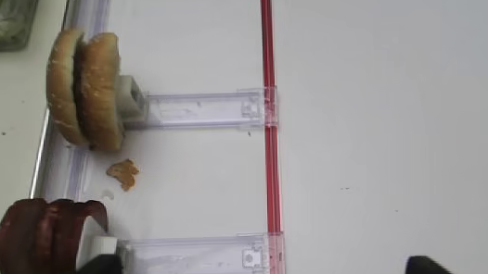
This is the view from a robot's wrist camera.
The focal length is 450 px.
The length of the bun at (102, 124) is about 9 centimeters.
